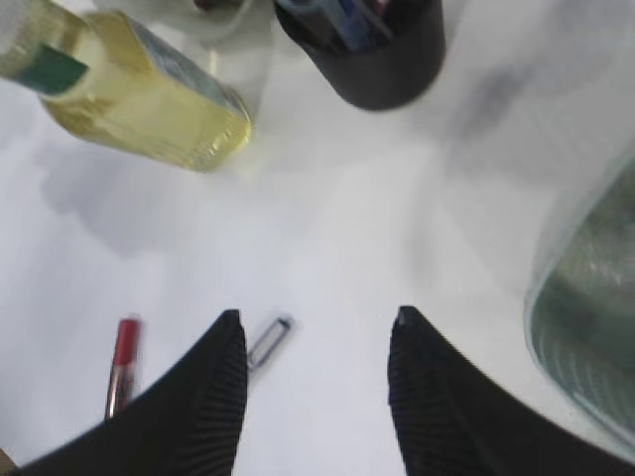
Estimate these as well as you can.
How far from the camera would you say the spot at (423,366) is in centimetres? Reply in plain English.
The estimated depth of the spot at (423,366) from the camera is 8.9 centimetres.

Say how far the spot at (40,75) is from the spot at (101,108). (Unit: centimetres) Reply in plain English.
As the crow flies, the spot at (40,75) to the spot at (101,108) is 3.3 centimetres.

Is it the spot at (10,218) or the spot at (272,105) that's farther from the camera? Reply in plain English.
In terms of distance to the camera, between the spot at (10,218) and the spot at (272,105) the larger belongs to the spot at (10,218).

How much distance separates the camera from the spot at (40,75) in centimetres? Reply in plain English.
The distance from the camera to the spot at (40,75) is 21.1 centimetres.

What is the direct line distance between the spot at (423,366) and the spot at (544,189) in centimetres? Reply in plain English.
In the real scene, the spot at (423,366) and the spot at (544,189) are separated by 24.1 centimetres, point to point.

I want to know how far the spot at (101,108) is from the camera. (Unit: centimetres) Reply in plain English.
The scene depth at the spot at (101,108) is 24.0 centimetres.

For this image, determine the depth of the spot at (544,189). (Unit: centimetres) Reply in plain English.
Judging by eye, the spot at (544,189) is 29.5 centimetres from the camera.

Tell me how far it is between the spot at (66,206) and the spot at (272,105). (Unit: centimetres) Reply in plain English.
The distance separating the spot at (66,206) and the spot at (272,105) is roughly 19.3 centimetres.

